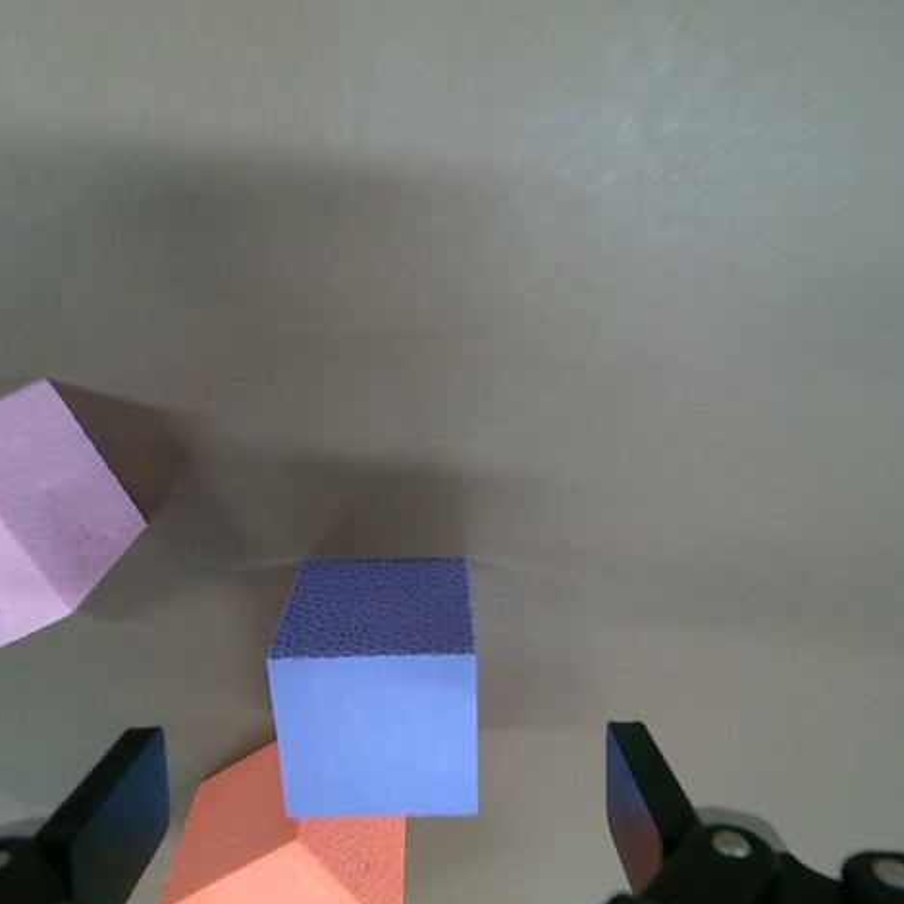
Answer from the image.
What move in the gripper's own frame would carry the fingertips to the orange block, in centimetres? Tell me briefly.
Roughly 4.9 centimetres left, 7.8 centimetres down and 6.7 centimetres forward.
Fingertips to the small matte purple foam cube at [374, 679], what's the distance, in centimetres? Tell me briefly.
Close to 5.2 centimetres.
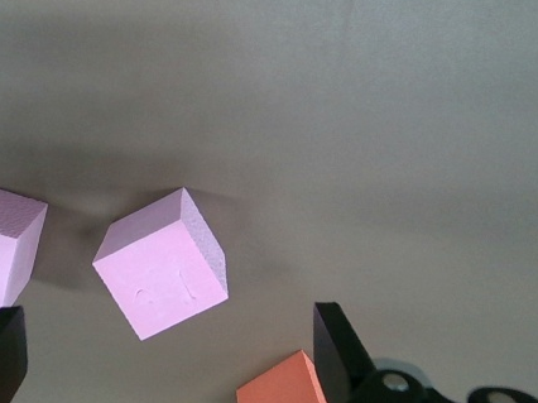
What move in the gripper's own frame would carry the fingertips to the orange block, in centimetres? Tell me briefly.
Roughly 6.8 centimetres right, 14.7 centimetres down and 16.0 centimetres forward.
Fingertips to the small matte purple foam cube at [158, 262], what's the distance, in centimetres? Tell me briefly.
Close to 13.0 centimetres.
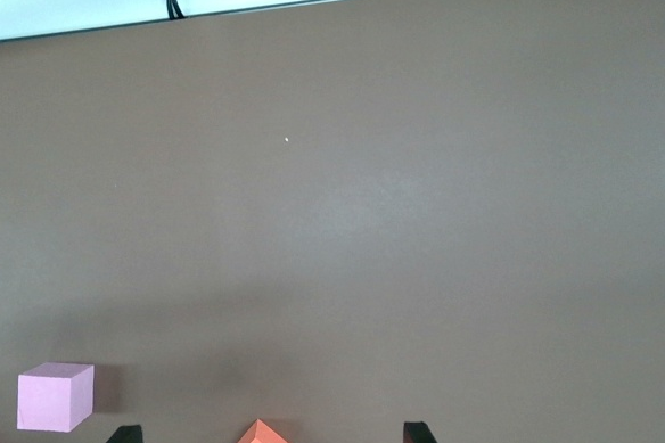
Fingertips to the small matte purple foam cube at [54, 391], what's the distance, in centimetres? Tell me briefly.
Close to 43.7 centimetres.
